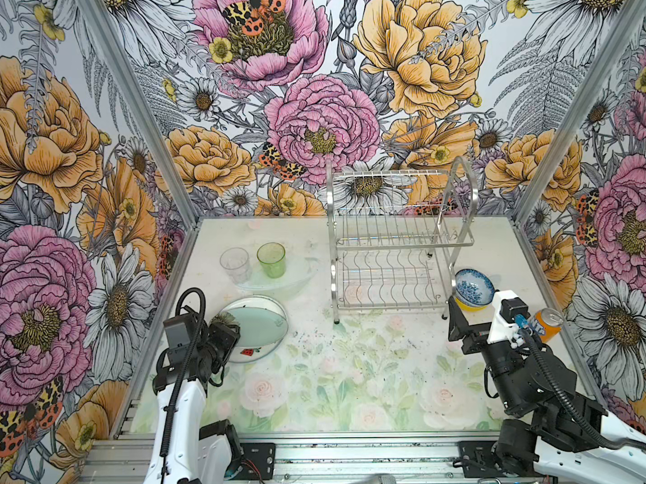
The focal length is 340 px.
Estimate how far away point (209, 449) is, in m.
0.606
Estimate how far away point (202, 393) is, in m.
0.573
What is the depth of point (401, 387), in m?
0.865
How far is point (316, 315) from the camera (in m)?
0.996
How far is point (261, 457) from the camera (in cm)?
75.4
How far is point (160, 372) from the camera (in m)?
0.592
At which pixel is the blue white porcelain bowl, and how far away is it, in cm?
(472, 287), 100.6 cm
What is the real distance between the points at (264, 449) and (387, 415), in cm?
29.0
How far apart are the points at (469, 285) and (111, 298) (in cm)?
95.3
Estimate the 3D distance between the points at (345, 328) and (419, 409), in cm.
27.7
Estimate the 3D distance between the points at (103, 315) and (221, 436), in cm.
42.6
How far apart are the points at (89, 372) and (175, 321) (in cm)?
32.1
